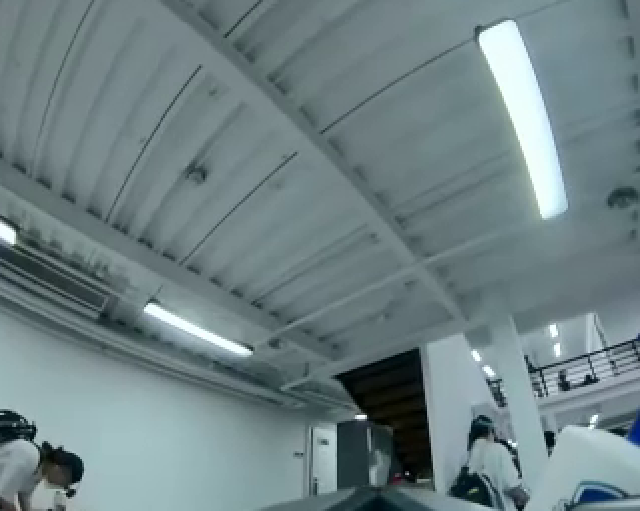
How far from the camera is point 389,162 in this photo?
182.9 cm

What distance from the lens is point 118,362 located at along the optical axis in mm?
3046

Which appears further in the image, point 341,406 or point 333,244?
point 341,406

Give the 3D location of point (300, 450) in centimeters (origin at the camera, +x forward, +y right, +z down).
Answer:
(408.7, -42.5, 300.6)

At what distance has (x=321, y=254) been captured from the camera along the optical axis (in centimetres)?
245.0

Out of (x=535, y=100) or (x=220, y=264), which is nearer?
(x=535, y=100)

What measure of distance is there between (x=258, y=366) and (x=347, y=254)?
2274 mm

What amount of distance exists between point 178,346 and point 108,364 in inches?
34.28

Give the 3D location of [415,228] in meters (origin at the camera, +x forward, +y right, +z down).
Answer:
(2.166, 0.691, -0.216)

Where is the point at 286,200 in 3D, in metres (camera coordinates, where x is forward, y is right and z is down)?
(2.105, -0.229, -0.370)

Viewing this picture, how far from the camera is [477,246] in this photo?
2.204 metres

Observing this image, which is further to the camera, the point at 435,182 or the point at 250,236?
the point at 250,236

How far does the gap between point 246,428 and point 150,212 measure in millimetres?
3056

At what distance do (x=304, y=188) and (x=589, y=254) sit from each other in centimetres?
247.2

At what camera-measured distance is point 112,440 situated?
2.542 meters

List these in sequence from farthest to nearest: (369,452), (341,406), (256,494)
1. (341,406)
2. (256,494)
3. (369,452)

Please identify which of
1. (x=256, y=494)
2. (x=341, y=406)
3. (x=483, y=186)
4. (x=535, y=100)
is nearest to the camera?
(x=535, y=100)

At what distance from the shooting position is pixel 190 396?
3.427 meters

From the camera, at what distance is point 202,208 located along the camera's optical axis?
86.08 inches

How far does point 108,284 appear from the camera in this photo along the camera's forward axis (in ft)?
9.033

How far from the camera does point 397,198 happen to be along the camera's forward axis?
2.001 metres

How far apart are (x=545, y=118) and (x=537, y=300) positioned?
1.700 meters

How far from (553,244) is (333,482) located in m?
4.760
